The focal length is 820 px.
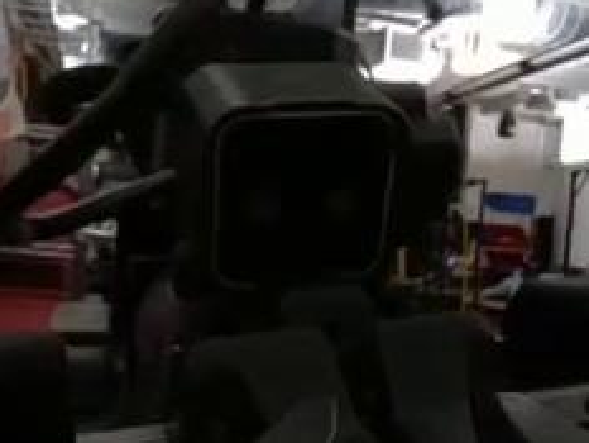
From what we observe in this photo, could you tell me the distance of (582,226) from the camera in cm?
536.0

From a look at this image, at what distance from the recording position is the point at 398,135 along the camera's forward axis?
0.648 ft

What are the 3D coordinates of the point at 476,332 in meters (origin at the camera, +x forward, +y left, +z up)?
(0.184, -0.041, -0.025)

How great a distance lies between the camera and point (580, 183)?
539.8 centimetres

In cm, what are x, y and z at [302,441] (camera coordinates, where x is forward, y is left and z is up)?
(8.8, -0.1, -2.4)

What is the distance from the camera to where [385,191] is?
0.202 m

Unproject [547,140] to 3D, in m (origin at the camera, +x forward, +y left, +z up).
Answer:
(5.517, -1.699, 0.536)

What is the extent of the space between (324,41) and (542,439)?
182 mm

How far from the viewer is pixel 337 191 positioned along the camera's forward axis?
0.650 feet

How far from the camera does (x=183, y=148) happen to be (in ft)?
0.684

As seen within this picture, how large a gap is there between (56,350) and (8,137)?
231.1 centimetres

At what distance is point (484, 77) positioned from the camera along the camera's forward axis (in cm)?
547.1

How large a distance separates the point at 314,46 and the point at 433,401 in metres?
0.126

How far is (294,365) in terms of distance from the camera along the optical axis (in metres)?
0.164

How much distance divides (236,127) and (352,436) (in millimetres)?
73

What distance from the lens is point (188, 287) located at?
0.202 metres
